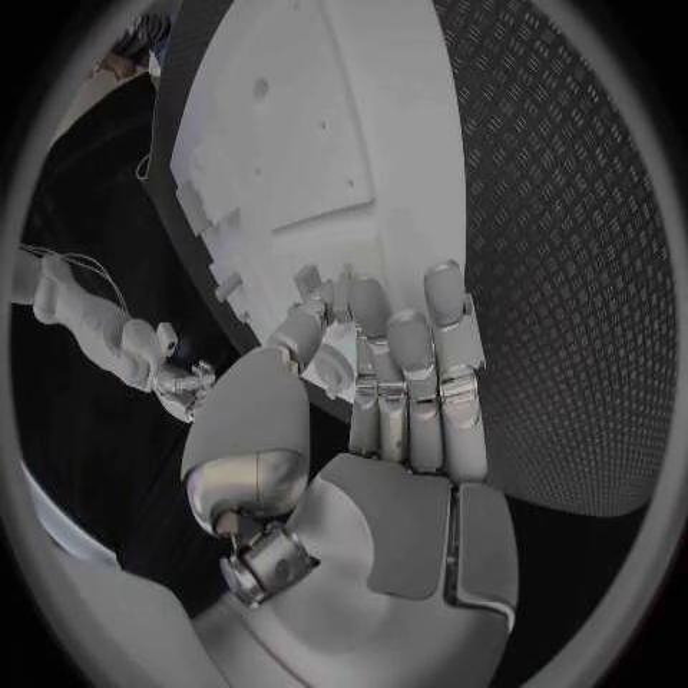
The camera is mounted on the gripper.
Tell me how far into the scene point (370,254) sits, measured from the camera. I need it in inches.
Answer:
4.7 inches
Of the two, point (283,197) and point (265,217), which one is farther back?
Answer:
point (265,217)
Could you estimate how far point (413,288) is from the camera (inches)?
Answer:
5.0 inches
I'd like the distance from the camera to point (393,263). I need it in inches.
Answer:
4.9 inches
